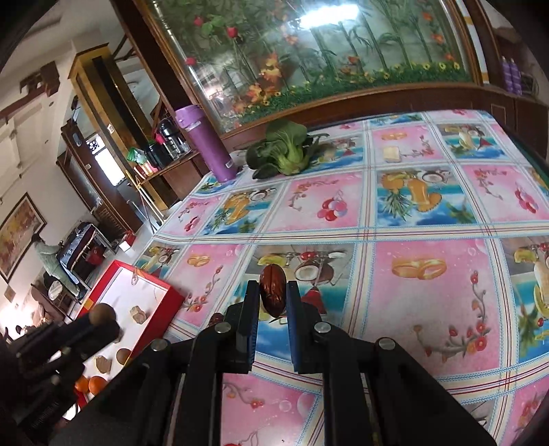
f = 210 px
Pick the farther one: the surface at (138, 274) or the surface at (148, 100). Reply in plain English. Comparing the surface at (148, 100) and the surface at (138, 274), the more distant object is the surface at (148, 100).
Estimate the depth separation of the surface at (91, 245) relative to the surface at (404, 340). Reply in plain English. Taking the surface at (404, 340) as the reference, the surface at (91, 245) is farther away by 284 cm.
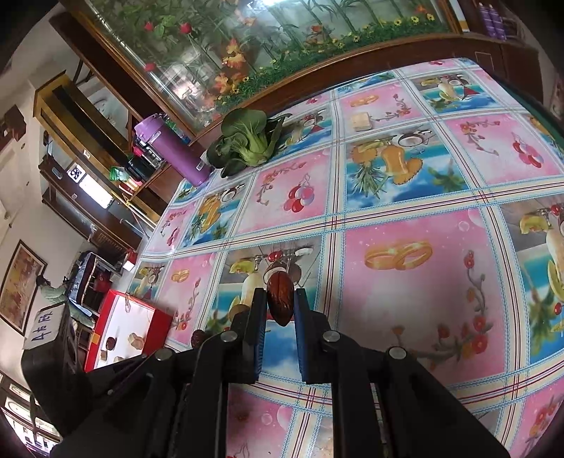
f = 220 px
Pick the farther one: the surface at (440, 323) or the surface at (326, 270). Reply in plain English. Comparing the surface at (326, 270) and the surface at (440, 323), the more distant object is the surface at (326, 270).
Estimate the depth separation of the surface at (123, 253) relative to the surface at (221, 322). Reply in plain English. Taking the surface at (221, 322) as the reference, the surface at (123, 253) is farther away by 307 cm.
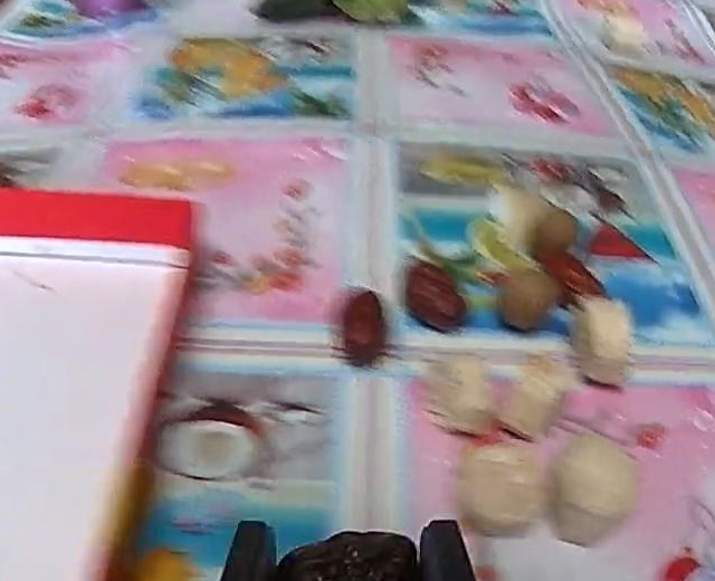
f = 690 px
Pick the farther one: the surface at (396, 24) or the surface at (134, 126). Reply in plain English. Comparing the surface at (134, 126) and the surface at (396, 24), the more distant object is the surface at (396, 24).
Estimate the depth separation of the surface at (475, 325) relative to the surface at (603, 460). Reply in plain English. Taking the surface at (603, 460) as the reference, the surface at (475, 325) is farther away by 6 cm.
